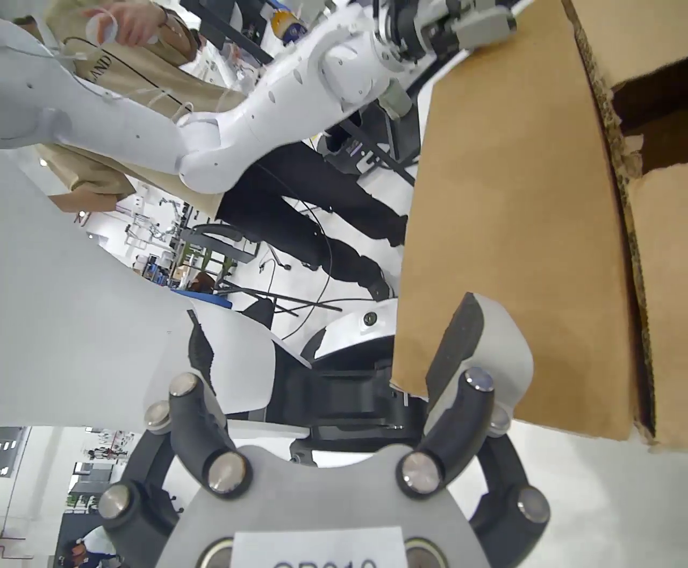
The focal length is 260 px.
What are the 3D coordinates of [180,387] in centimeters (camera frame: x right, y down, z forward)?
(-4.8, 3.2, 7.8)

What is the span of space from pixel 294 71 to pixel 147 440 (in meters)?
0.422

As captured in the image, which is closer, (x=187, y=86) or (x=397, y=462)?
(x=397, y=462)

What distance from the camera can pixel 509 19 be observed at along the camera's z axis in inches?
7.12

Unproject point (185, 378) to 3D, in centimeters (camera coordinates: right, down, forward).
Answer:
(-4.8, 3.0, 8.0)

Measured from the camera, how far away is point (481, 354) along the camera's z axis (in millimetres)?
81

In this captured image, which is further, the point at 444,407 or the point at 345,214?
the point at 345,214

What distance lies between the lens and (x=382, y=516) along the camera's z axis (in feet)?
0.176

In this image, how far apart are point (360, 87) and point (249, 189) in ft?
1.626

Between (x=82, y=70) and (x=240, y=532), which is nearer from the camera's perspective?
(x=240, y=532)

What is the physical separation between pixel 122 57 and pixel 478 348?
0.943m

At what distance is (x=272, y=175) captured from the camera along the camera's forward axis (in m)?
0.757

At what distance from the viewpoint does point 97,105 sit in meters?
0.321

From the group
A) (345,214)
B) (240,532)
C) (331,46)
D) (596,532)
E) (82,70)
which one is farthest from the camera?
(345,214)

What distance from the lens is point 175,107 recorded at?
61.2 cm

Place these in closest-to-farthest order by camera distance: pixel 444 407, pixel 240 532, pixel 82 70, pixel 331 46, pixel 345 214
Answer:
pixel 240 532
pixel 444 407
pixel 331 46
pixel 82 70
pixel 345 214

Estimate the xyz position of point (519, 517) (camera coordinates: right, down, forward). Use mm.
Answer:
(45, 59, 61)

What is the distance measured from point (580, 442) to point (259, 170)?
0.815m

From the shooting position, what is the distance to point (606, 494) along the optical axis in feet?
0.600

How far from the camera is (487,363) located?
8.1 centimetres

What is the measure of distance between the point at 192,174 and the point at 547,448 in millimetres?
599

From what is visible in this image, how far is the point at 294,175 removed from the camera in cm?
77.9
